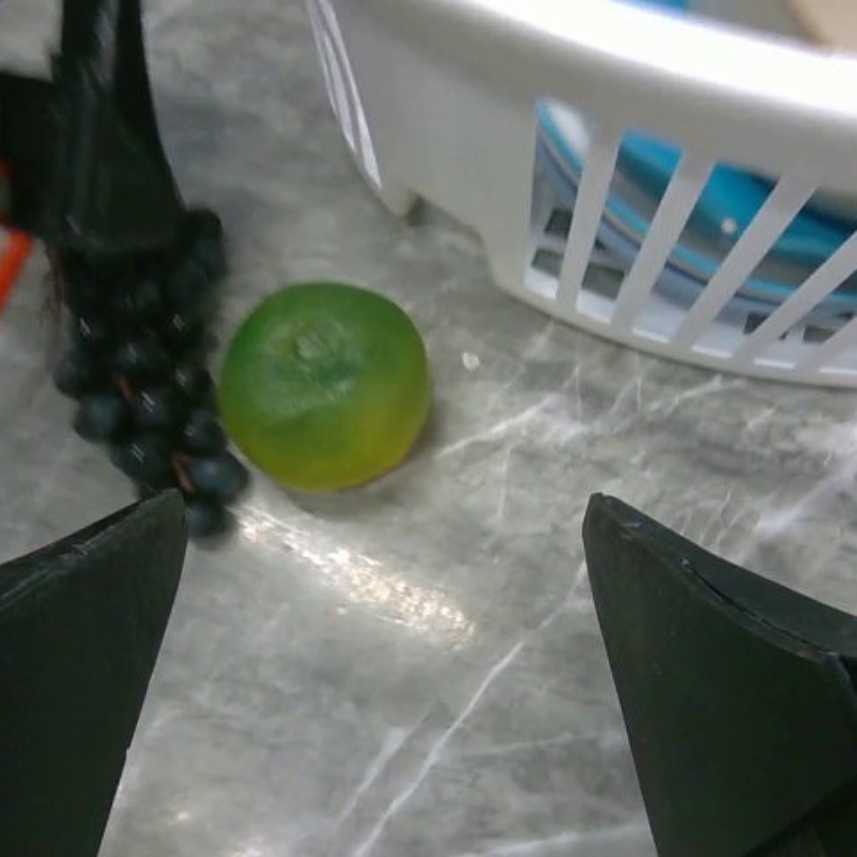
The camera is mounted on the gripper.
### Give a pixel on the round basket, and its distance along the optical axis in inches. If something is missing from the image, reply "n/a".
(661, 81), 5.1 inches

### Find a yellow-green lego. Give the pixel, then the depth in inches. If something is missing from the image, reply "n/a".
n/a

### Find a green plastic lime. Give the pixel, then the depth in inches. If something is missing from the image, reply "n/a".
(325, 384), 8.9 inches

